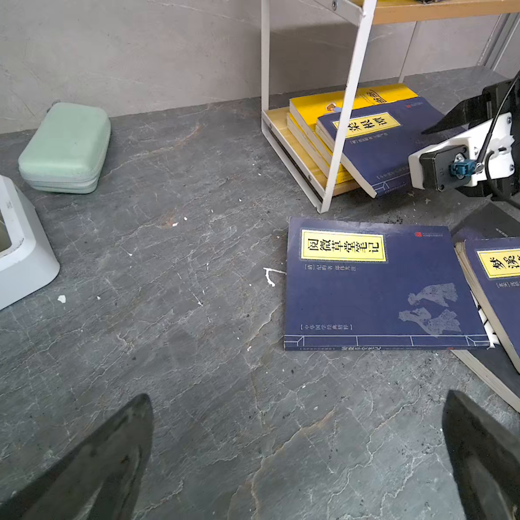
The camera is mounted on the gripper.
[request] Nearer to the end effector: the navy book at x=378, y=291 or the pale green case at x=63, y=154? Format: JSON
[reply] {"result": "navy book"}
